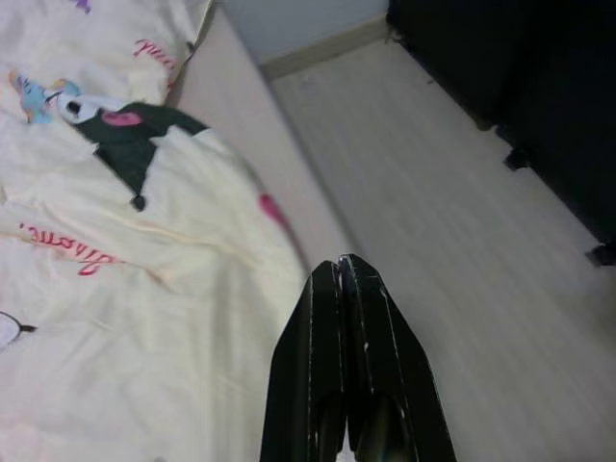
the depth at the spot at pixel (572, 344)?
The camera is separated from the spot at pixel (572, 344) by 31.8 inches.
I wonder if the spot at pixel (389, 188) is further away from the camera than the spot at pixel (229, 264). Return a boolean.
true
As seen in the photo, which lies farther from the camera: the spot at pixel (560, 321) or the spot at pixel (37, 204)?
Seen from the camera, of the spot at pixel (560, 321) and the spot at pixel (37, 204) the further one is the spot at pixel (560, 321).
From where the camera sits, does the spot at pixel (195, 174) lie nearer than the spot at pixel (353, 149)? Return a boolean.
true
